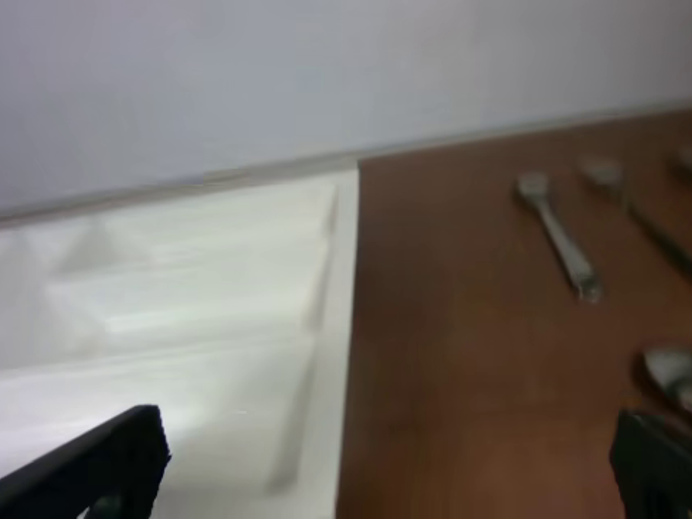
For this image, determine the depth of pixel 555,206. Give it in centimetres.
Approximately 41.2 centimetres.

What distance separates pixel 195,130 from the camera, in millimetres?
Maybe 603 millimetres.

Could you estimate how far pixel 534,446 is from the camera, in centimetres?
Its depth is about 23.8 centimetres.

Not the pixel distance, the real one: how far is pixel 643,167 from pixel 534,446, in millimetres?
The distance is about 335 millimetres.

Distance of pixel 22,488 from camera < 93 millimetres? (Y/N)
Y.

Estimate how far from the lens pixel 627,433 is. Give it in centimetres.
Its depth is about 8.5 centimetres.

